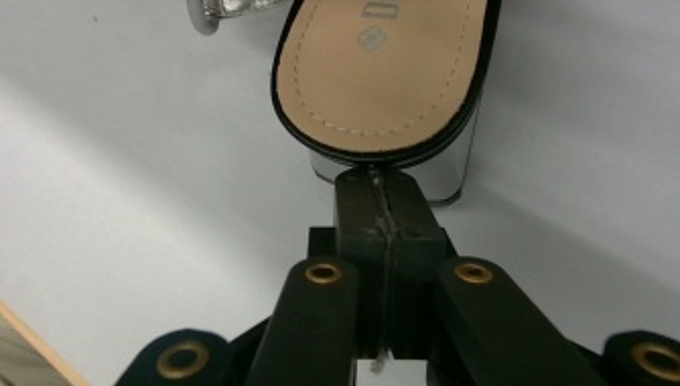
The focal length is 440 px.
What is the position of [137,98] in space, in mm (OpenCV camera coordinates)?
(-88, -41, 187)

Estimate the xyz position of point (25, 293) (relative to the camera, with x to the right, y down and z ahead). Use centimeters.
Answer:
(-12.7, 4.0, 17.5)

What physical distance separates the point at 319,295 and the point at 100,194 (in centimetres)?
14.8

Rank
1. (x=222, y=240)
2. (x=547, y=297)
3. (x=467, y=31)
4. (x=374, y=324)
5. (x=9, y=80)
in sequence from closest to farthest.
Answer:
1. (x=374, y=324)
2. (x=467, y=31)
3. (x=547, y=297)
4. (x=222, y=240)
5. (x=9, y=80)

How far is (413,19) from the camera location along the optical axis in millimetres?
122

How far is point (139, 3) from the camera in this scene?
19.9 centimetres

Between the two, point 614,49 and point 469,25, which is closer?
point 469,25

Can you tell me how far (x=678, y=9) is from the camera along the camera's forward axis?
0.150 meters

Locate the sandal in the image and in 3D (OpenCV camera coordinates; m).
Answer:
(390,43), at (0.013, -0.037, 0.108)

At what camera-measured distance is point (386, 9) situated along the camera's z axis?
0.122m

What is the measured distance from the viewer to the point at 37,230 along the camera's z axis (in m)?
0.181

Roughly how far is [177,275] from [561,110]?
0.491ft

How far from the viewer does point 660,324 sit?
13.4 centimetres

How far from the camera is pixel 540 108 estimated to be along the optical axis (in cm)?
15.2

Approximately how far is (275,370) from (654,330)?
0.133 metres

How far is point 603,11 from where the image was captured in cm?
15.5

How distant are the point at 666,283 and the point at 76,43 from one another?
0.253 metres

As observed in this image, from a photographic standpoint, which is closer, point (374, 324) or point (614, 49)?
point (374, 324)
